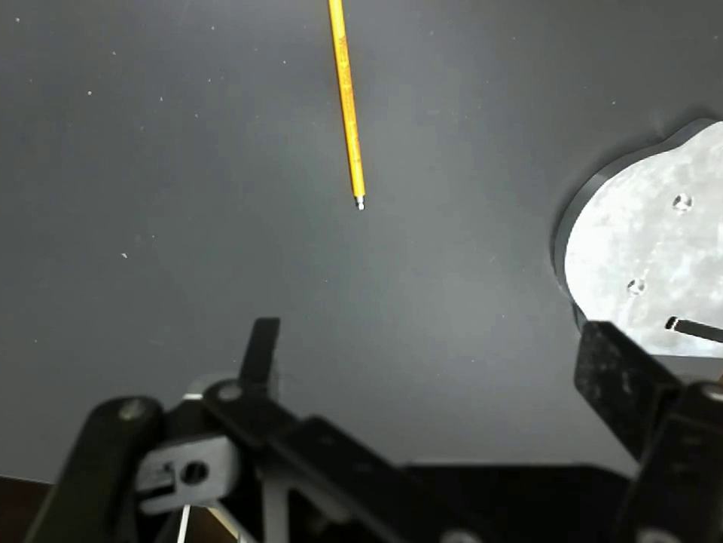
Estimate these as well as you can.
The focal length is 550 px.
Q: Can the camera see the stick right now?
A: yes
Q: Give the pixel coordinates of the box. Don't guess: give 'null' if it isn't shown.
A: null
